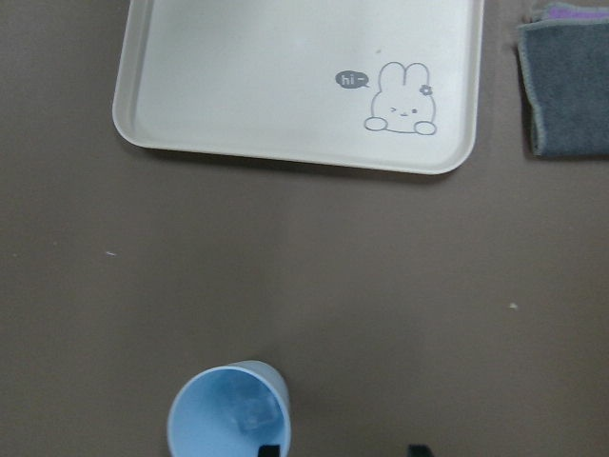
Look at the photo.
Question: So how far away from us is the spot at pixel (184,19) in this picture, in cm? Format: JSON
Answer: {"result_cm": 40.2}

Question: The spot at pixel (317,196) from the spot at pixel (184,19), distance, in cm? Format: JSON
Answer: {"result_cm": 20.6}

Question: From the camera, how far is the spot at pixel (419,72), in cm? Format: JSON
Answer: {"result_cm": 37.9}

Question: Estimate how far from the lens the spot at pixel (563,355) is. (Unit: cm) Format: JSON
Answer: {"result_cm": 34.1}

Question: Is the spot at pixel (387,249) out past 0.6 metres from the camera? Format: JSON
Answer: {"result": false}

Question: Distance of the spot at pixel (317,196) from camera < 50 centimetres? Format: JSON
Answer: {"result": true}

